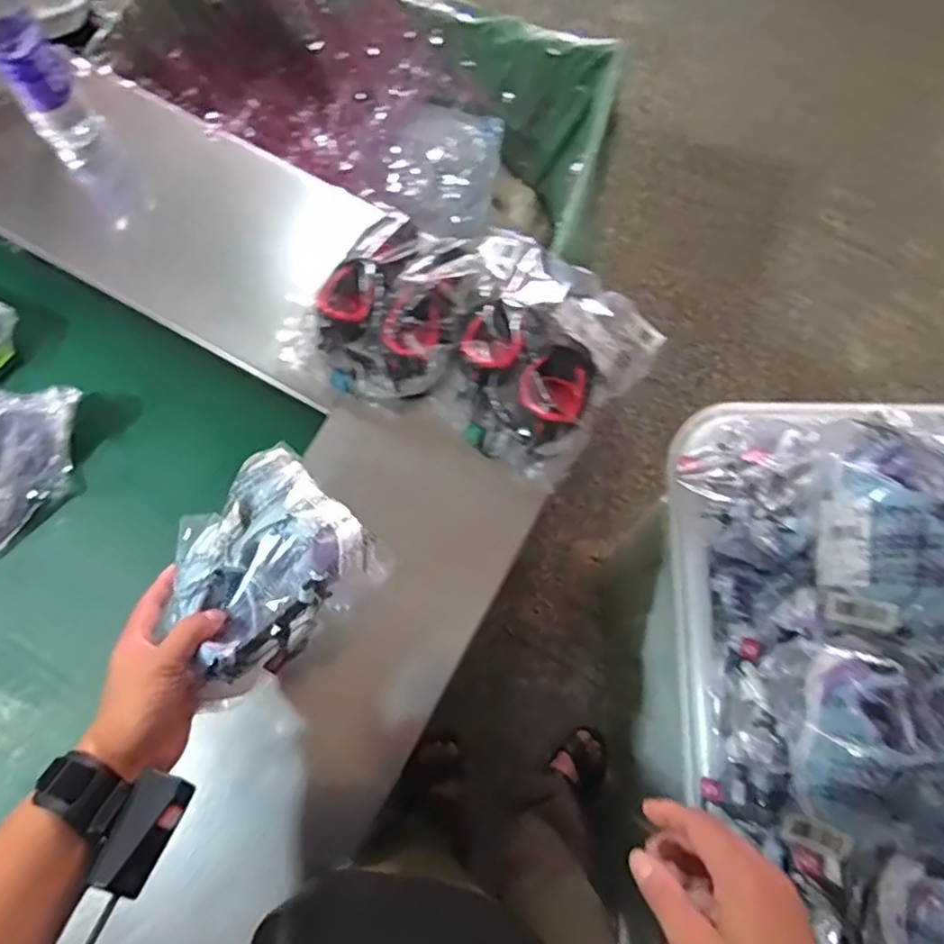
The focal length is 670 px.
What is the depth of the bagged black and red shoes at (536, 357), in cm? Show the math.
Opposite edges: (474, 248), (659, 352)
Real size ≈ 22.2 cm
Size in the image = √((659 - 474)² + (352 - 248)²) = 212 px
Depth = focal length · real size / size in the image = 670 · 22.2 / 212 = 70.2 cm
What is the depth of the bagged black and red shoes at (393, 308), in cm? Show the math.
Opposite edges: (411, 220), (343, 393)
Real size ≈ 19.7 cm
Size in the image = √((411 - 343)² + (393 - 220)²) = 186 px
Depth = focal length · real size / size in the image = 670 · 19.7 / 186 = 71.0 cm
